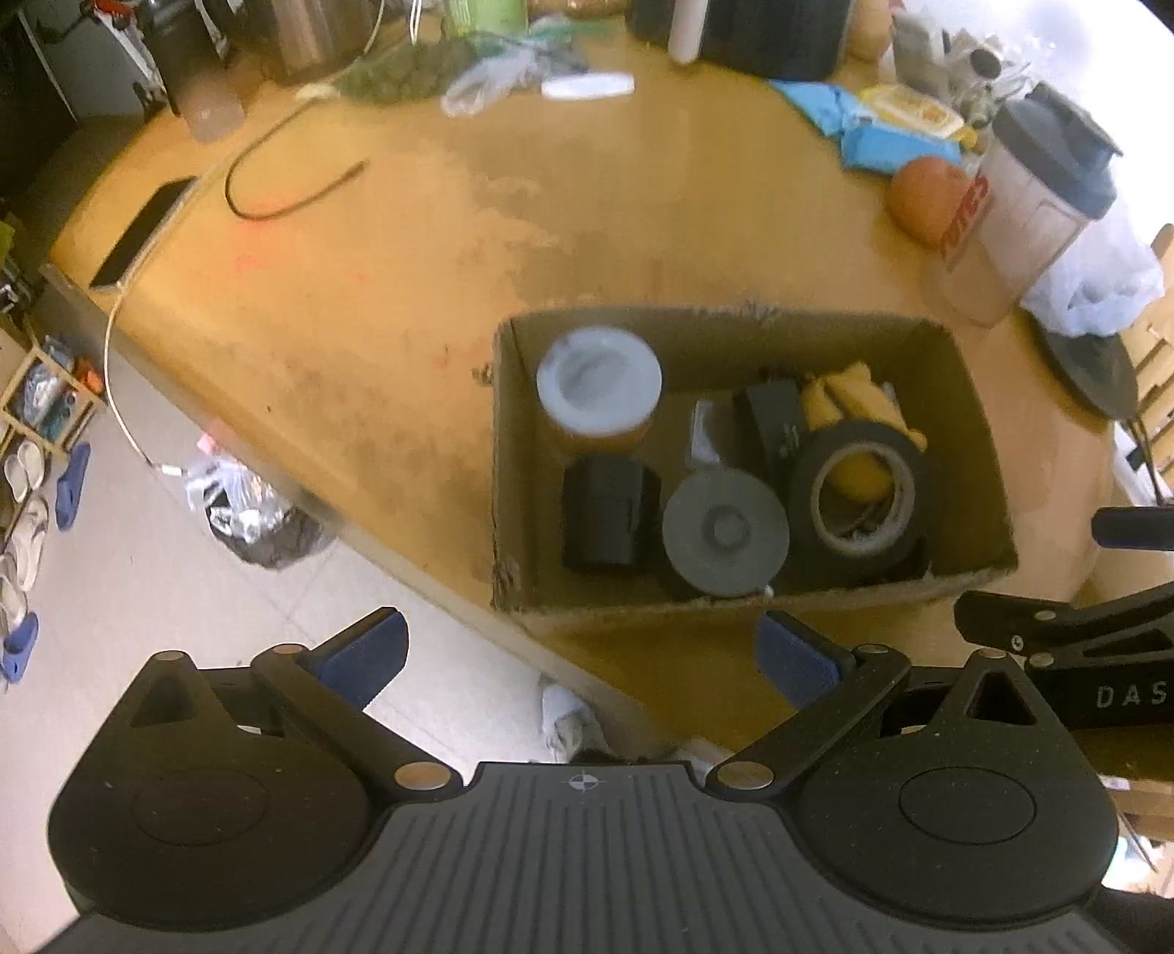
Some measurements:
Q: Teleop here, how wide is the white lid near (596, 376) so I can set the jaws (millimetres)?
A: 54 millimeters
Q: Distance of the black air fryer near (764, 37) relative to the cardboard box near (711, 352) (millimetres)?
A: 447 millimeters
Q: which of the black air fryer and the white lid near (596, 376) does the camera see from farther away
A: the black air fryer
